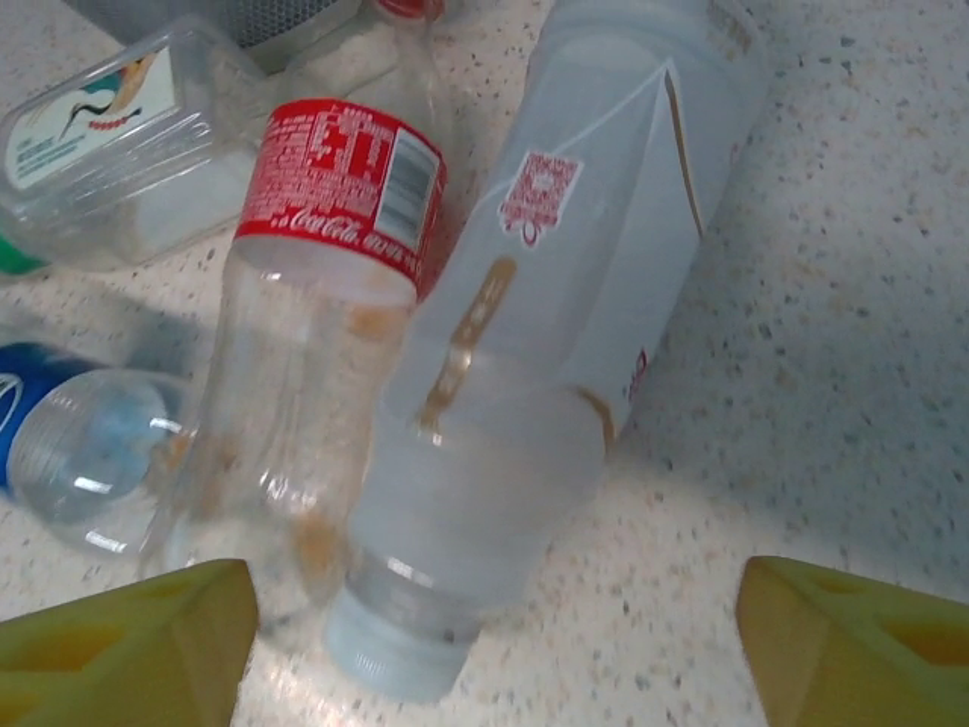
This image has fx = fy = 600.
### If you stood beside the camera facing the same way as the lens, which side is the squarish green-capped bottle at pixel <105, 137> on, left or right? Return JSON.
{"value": "left"}

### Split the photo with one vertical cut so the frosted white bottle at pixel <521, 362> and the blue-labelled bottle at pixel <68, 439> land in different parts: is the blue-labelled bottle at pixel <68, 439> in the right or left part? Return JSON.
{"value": "left"}

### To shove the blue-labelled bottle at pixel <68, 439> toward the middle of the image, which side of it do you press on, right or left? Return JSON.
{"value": "left"}

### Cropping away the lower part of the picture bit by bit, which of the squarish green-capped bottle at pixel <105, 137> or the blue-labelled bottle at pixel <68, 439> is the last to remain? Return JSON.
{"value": "the squarish green-capped bottle"}

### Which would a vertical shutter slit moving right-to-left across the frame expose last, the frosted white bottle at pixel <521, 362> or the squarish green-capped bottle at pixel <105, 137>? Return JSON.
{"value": "the squarish green-capped bottle"}

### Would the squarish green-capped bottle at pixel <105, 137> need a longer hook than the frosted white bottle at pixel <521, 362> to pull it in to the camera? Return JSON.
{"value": "yes"}

